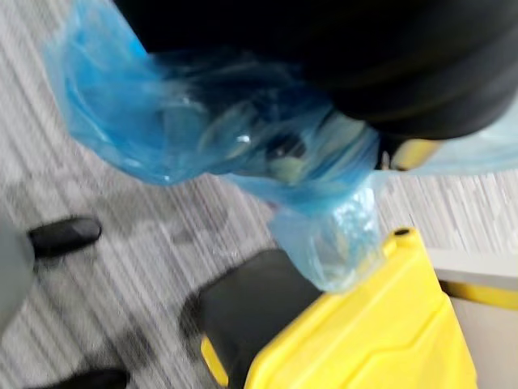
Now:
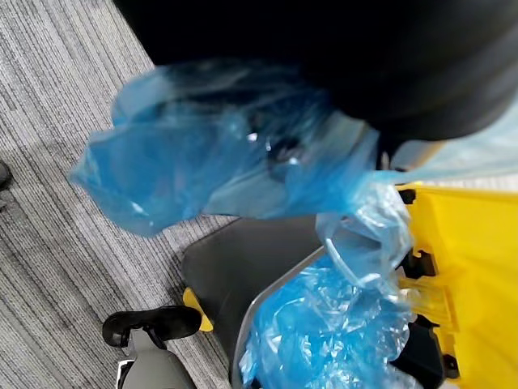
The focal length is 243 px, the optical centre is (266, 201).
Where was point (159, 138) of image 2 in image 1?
moved
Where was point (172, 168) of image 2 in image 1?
moved
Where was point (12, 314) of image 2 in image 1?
[45, 356]
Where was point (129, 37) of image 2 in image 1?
hidden
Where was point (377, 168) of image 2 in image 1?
on the gripper
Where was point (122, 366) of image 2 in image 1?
out of view
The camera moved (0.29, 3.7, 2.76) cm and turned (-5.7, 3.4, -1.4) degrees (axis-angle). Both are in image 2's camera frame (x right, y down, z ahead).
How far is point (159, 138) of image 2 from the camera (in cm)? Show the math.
Match in image 1: it moved, so can't triangulate
Estimated depth ≈ 9.1 cm
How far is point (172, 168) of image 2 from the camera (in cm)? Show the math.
Match in image 1: it moved, so can't triangulate
Estimated depth ≈ 9.7 cm
